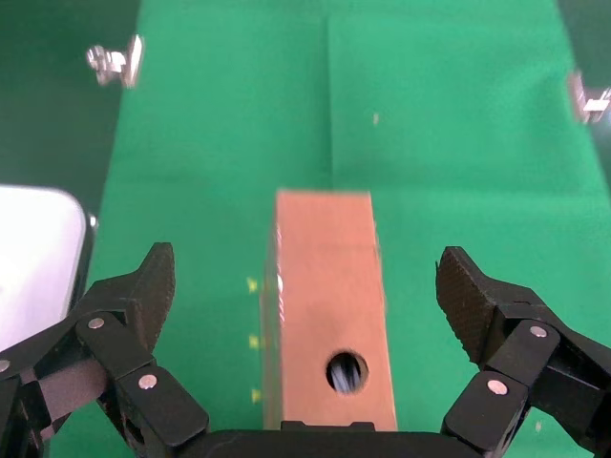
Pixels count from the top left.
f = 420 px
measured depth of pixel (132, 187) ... 0.458 m
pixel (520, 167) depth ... 0.469 m
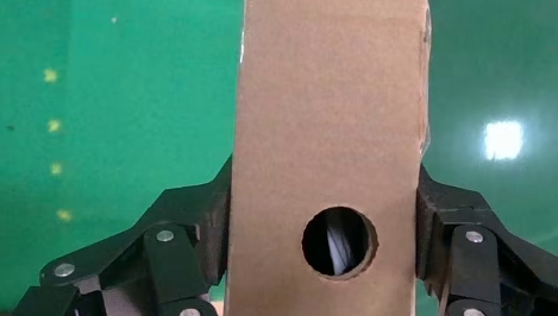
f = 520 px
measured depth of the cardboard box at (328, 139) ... 0.135 m
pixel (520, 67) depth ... 0.720 m
